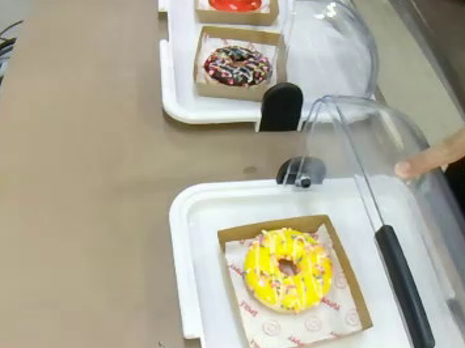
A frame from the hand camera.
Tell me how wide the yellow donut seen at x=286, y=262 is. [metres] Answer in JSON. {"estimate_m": 0.091}
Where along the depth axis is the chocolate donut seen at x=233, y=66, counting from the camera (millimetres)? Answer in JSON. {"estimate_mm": 630}
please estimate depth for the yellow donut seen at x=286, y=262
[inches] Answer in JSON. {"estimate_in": 19.8}
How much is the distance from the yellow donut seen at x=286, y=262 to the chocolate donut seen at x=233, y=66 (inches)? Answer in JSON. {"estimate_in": 12.0}
